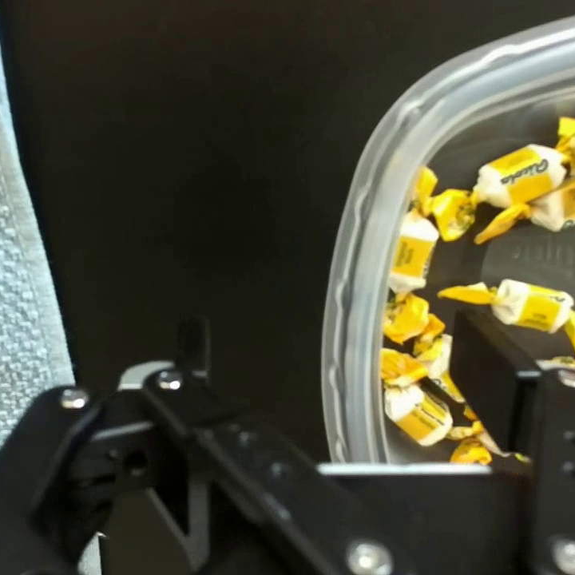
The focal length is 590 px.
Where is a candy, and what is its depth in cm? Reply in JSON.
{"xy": [524, 174], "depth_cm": 17.9}
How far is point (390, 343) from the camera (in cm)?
20.2
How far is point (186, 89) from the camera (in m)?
0.186
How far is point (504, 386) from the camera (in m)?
0.134
